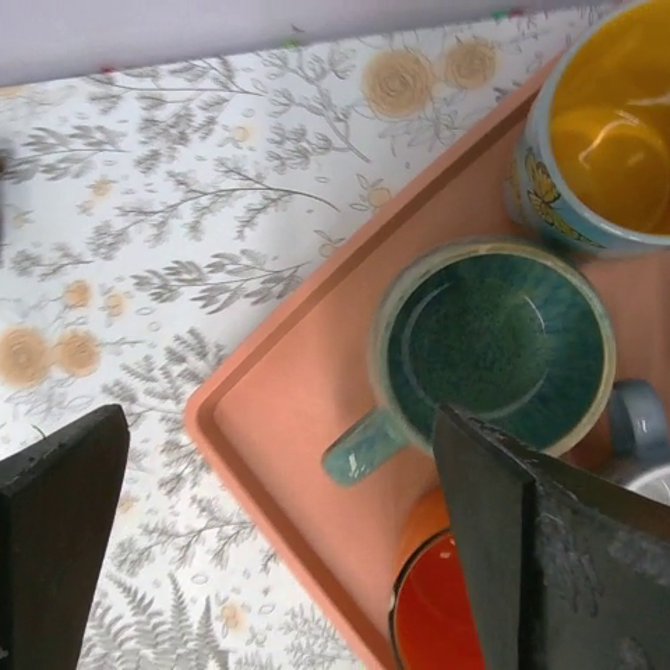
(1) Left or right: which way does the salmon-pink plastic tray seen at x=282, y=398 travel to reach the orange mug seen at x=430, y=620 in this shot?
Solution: right
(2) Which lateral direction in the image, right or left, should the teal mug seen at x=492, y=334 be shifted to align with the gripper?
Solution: left
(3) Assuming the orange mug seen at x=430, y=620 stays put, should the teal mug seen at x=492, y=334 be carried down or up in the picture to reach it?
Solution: down
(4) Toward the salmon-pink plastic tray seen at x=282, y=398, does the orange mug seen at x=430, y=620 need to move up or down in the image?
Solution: up
